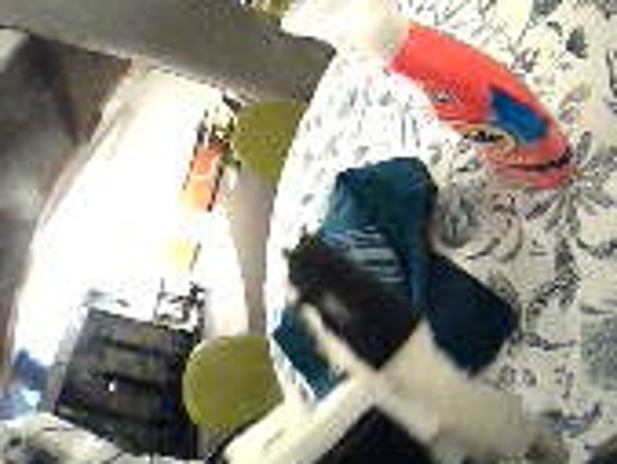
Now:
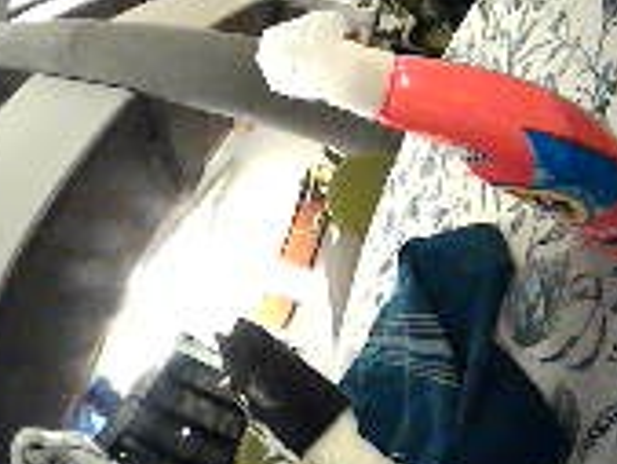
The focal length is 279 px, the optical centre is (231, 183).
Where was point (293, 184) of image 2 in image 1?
[189, 131]
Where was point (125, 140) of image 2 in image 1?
[18, 87]
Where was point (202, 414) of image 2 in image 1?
[128, 367]
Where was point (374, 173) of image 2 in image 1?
[285, 118]
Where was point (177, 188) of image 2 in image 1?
[73, 138]
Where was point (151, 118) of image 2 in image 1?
[43, 63]
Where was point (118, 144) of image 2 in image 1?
[11, 91]
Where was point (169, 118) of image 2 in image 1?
[62, 63]
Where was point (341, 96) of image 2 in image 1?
[370, 45]
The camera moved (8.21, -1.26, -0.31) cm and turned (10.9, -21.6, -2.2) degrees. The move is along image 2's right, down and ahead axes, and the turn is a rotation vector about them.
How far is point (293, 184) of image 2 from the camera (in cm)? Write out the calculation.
Same point in image 1: (189, 131)
Lens distortion: small
Without the rotation = (189, 131) rotated by (-10.9, 21.6, 2.2) degrees = (297, 185)
Parallax in x = 297 − 293 = 4 px, too small to triangulate
Depth ≈ 602.6 cm
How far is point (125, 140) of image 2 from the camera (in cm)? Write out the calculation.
Same point in image 1: (18, 87)
Lens distortion: too large to triangulate
Depth ≈ 222.9 cm
